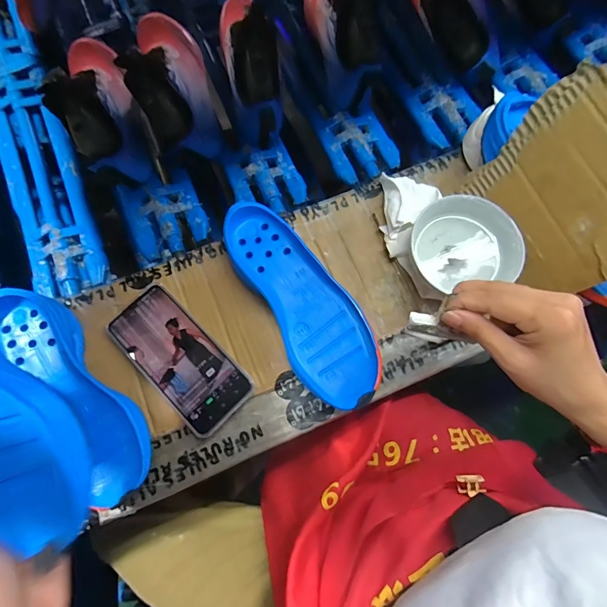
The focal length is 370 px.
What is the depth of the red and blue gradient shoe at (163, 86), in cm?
48.2
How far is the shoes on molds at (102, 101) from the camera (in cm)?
47.1
